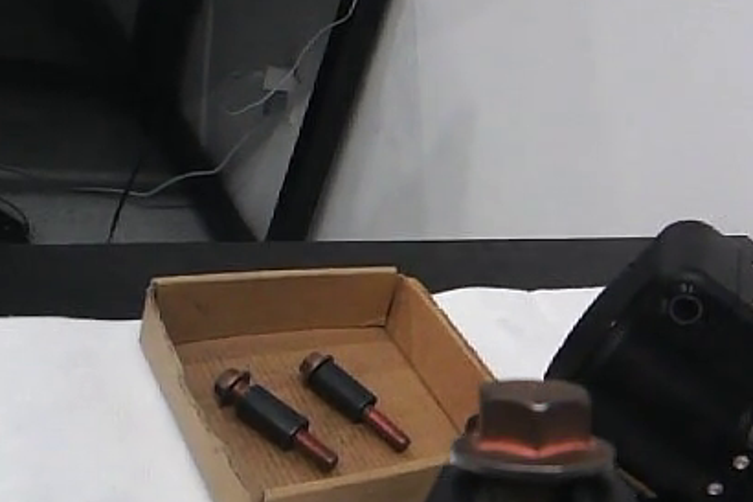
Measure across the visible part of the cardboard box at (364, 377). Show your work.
Real size ~ 16.5 cm
Edge pixels: (179, 425), (471, 351)
Apparent size = sqrt((471 - 179)**2 + (425 - 351)**2) = 301 px
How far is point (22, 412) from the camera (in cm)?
41.6
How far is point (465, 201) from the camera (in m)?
1.26
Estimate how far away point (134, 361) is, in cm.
47.0
